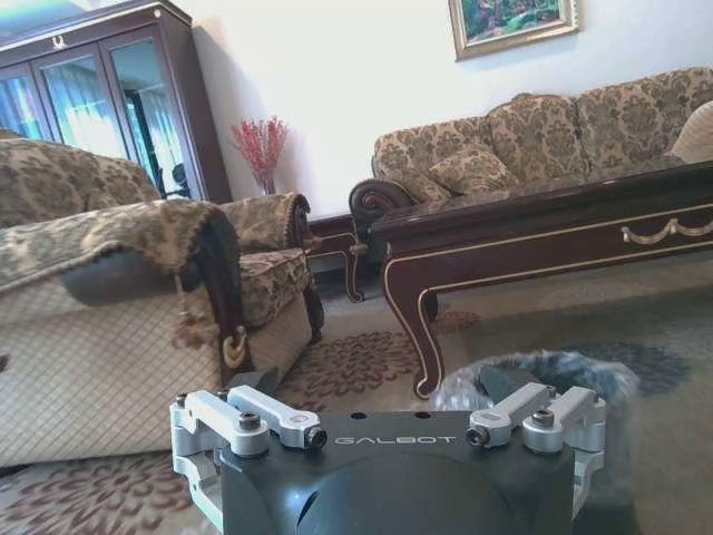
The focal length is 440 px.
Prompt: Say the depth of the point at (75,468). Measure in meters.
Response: Somewhere near 1.222 m.

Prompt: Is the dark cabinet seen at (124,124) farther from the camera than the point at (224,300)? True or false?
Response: true

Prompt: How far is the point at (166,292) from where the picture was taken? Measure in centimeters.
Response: Close to 96.9 cm.

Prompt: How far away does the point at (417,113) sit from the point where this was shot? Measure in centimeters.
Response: It's roughly 307.2 cm from the lens.

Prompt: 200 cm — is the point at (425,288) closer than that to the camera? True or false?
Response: true

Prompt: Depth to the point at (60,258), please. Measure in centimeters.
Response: 91.0 cm, roughly.

